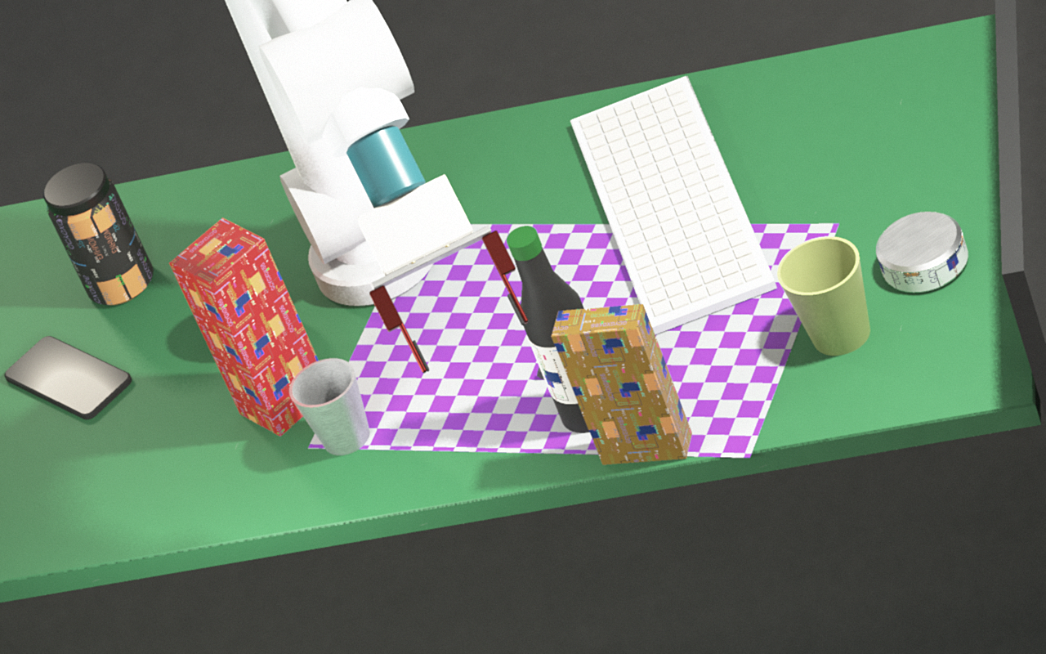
Operator: i need the depth for the box at (x=246, y=321)
Give it in meters. Round it. Leave out the unit.
Robot: 4.3
Operator: Work out how far the keyboard at (x=672, y=205) is from the camera's viewpoint. Give it in meters. Round it. Leave out the unit.
Robot: 4.5
Operator: In this image, which is closer: the surface at (x=777, y=70) or the surface at (x=100, y=34)?
Robot: surface at (x=777, y=70)
Operator: Can you see whether the surface at (x=267, y=151) or the can at (x=922, y=252) is farther from the camera?
Robot: surface at (x=267, y=151)
Operator: Please tell me the depth of the surface at (x=802, y=245) as seen from the camera. Give it in meters. Round it. Leave out the unit.
Robot: 4.2
